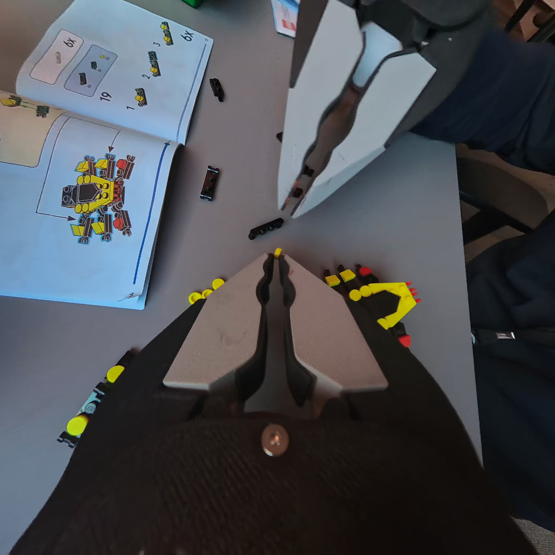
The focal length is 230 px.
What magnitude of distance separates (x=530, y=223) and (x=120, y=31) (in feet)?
1.947

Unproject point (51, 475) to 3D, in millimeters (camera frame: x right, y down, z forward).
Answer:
(-104, 90, 106)

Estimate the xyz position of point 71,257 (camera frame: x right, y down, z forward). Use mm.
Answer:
(-113, -11, 128)

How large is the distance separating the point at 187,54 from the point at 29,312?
0.236 meters

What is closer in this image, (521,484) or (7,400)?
(7,400)

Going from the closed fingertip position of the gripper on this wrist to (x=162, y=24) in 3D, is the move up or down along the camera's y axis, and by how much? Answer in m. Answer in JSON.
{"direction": "up", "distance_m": 0.210}

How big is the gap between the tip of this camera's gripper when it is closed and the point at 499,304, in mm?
283

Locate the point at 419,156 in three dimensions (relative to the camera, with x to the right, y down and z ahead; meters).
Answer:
(0.165, -0.140, 0.270)

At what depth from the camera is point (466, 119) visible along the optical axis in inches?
10.32

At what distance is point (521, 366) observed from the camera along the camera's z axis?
0.760ft

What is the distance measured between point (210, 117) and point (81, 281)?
16.0 centimetres

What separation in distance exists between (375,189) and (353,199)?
32mm

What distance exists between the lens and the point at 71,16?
178 millimetres

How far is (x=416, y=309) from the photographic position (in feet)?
0.662

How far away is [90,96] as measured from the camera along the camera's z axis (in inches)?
6.33

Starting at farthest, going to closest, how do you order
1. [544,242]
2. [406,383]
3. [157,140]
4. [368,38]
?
[544,242]
[157,140]
[368,38]
[406,383]

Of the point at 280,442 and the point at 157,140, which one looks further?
the point at 157,140

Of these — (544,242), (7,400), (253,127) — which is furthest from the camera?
(544,242)

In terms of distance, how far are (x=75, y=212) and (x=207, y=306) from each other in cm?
10.6

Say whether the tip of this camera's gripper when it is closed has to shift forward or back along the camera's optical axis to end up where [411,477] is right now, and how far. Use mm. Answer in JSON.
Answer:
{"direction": "back", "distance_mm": 108}

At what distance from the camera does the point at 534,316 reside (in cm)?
23.8

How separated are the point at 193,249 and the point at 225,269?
0.024 metres

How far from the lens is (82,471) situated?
4.8 centimetres

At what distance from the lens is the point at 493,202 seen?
37.3 cm

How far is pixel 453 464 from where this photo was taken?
0.050 meters

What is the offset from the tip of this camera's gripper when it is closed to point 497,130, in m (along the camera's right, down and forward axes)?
(0.262, -0.160, 0.125)

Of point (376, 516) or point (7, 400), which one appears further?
point (7, 400)
